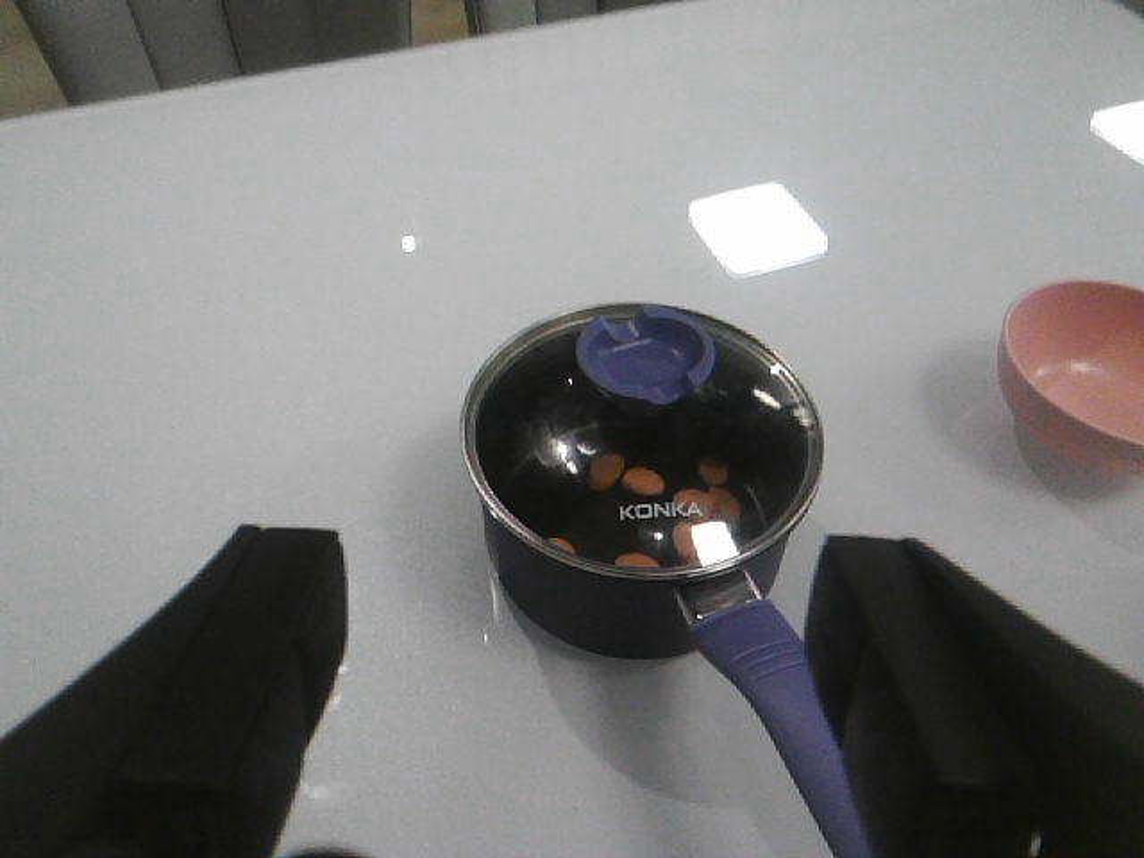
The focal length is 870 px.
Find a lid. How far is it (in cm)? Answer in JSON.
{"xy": [701, 481], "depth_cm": 49.1}
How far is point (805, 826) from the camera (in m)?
0.376
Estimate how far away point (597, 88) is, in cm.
81.1
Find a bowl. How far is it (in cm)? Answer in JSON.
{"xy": [1069, 353], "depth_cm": 54.6}
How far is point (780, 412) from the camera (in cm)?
43.4
